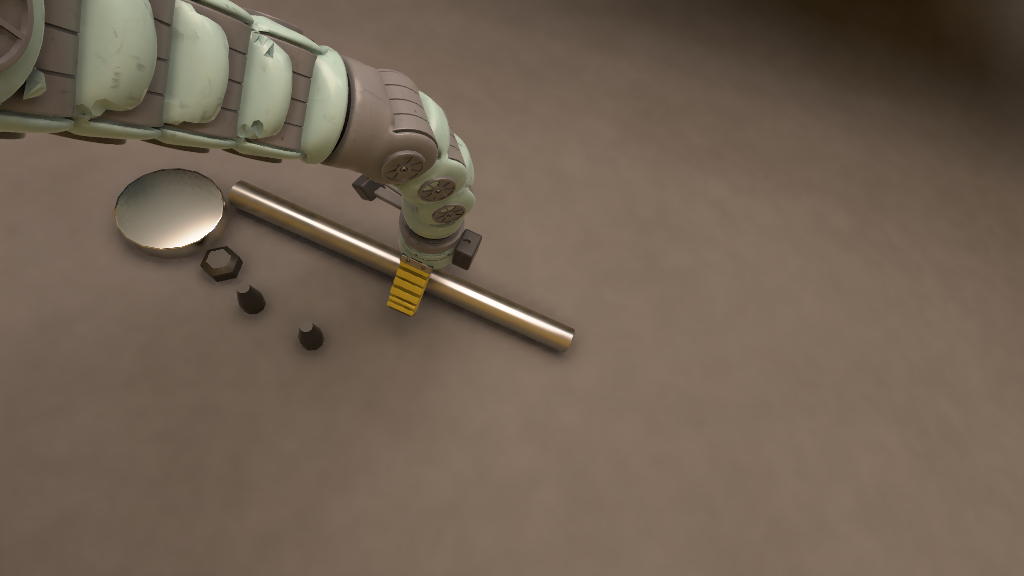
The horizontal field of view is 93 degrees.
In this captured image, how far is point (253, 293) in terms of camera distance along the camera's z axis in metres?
0.568

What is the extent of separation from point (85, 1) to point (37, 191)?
1.903 ft

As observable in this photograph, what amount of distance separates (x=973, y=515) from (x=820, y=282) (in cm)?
39.2

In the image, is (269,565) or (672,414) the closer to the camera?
(269,565)

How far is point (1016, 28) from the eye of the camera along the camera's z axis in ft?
4.648

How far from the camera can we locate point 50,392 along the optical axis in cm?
51.6

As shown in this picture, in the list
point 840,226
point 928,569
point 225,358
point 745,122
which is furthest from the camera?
point 745,122

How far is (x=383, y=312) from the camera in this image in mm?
635

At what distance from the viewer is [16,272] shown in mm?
555

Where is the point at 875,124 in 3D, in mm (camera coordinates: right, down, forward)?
(791, -356, 1059)

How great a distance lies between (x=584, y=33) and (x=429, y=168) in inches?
28.96

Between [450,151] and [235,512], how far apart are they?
437 millimetres

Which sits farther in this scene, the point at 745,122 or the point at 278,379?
the point at 745,122

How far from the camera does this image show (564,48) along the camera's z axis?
92.8 centimetres

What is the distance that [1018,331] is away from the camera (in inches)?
35.26

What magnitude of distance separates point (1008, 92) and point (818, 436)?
48.26 inches

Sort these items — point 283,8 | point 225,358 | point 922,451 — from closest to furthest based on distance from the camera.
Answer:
point 225,358 < point 922,451 < point 283,8

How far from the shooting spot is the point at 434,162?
0.380m

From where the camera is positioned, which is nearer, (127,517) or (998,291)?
(127,517)

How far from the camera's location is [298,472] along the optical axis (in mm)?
538

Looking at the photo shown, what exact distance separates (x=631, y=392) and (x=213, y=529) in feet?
1.677

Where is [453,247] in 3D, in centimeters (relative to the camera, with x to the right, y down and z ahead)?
(-6.5, -4.5, 53.9)

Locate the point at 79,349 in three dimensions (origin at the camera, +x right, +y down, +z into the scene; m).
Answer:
(-0.479, 0.068, 0.538)
